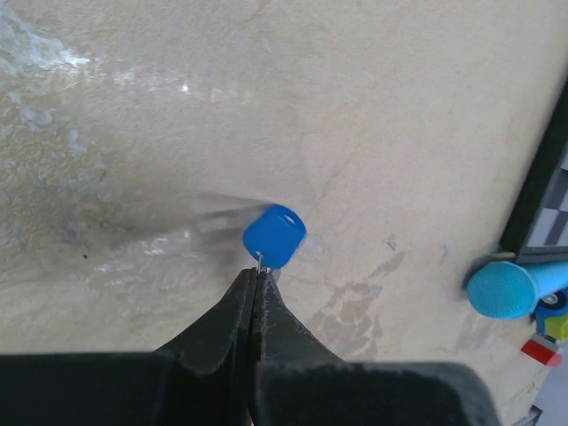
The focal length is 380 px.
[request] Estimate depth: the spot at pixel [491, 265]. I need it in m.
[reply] 0.323 m
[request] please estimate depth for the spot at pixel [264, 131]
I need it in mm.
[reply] 170 mm
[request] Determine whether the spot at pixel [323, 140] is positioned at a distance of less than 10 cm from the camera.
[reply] No
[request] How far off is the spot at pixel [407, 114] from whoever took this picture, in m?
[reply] 0.220 m
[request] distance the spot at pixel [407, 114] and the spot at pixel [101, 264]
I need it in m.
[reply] 0.177 m
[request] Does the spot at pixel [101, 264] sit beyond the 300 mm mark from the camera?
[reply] No
